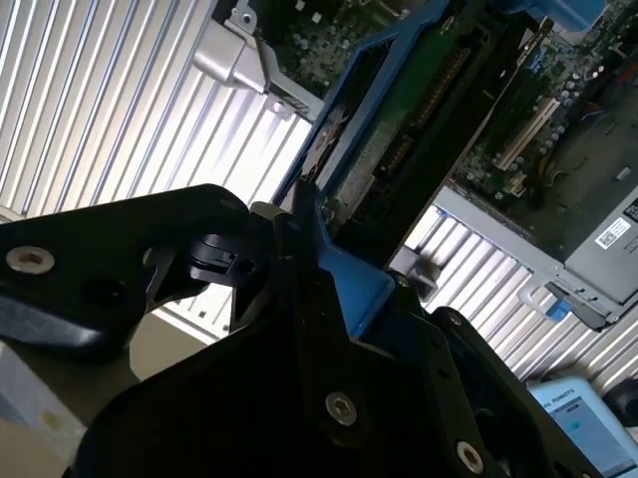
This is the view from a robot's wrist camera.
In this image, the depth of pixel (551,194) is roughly 39.6 centimetres.
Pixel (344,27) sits 42.1 centimetres from the camera.
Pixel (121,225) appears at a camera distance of 8.5 centimetres.
